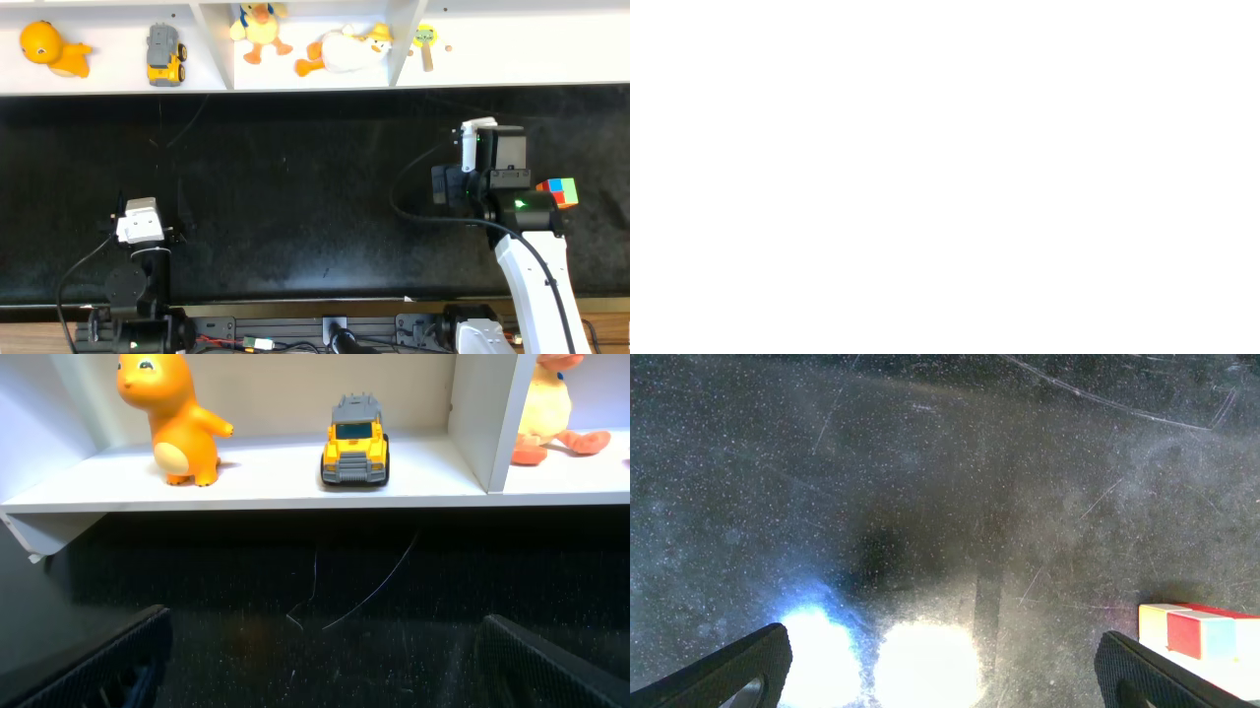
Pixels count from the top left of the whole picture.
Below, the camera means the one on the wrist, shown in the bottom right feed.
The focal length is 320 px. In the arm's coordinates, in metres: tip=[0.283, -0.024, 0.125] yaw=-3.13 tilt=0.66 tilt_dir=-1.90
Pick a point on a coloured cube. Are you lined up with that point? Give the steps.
Coloured cube: at (1200, 634)
Spot straight below the gripper: (914, 581)
Gap right in the image: about 0.171 m
Gap up in the image: about -0.031 m
Image right, in the arm's axes = (cos(yaw), sin(yaw)) = (cos(-3.13), sin(-3.13)) = (-1.000, -0.012)
Image up, in the arm's axes = (-sin(yaw), cos(yaw)) = (0.012, -1.000)
Move = gap right * image right + gap up * image up = 0.171 * (-1.000, -0.012) + (-0.031) * (0.012, -1.000) = (-0.171, 0.029) m
Goal = tip + move = (0.283, -0.024) + (-0.171, 0.029) = (0.112, 0.005) m
Length of the move = sqrt((-0.171)^2 + 0.029^2) = 0.173 m
Lined up (within 0.02 m)? 0.173 >= 0.02, so no
